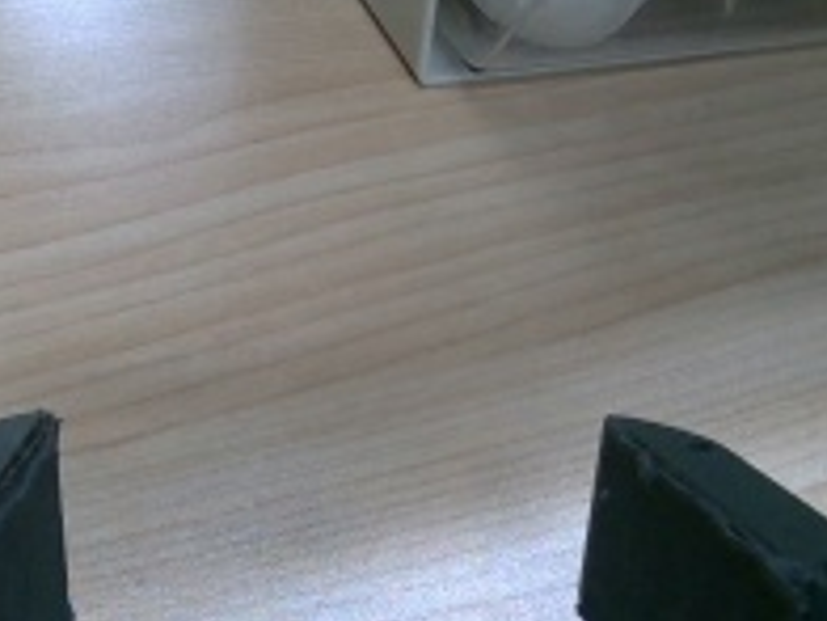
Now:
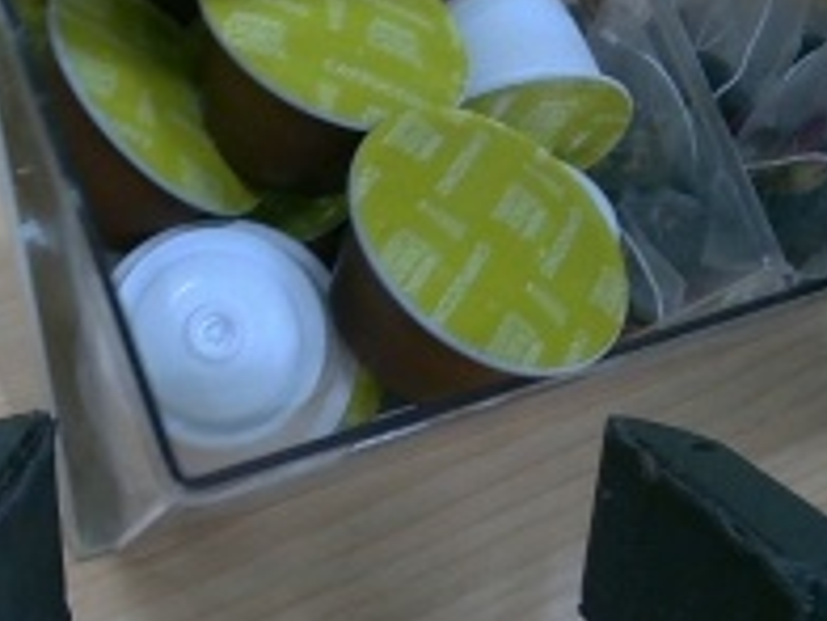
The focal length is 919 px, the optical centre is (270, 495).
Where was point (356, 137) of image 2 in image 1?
out of view
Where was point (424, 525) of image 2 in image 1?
[785, 109]
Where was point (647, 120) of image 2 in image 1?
out of view
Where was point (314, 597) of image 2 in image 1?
[674, 150]
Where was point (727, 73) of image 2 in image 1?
out of view
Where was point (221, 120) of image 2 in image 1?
out of view
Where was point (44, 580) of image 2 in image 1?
on the gripper
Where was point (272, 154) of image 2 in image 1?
out of view
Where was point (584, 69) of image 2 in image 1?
out of view
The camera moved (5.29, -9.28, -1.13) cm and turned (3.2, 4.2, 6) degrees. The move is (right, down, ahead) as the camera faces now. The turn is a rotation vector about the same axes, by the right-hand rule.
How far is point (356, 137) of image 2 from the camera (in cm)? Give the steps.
Match in image 1: out of view, so can't triangulate
Depth by eye ≈ 15.6 cm
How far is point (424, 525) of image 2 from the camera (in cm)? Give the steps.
Match in image 1: (785, 109)
Lens distortion: small
Without the rotation = (785, 109) rotated by (-3.2, -4.2, -6) degrees = (652, 135)
Disparity in y = 135 - 525 = -390 px
Pixels from centre = 135 - 495 = -360 px
Depth = (focal length * move down - pixels from centre * move ahead) / disparity = (919 * (-9.28) - (-360) * (-1.13)) / (-390) = (-8528.32 - 406.8) / (-390) = -8935.12 / (-390) = 22.9 cm
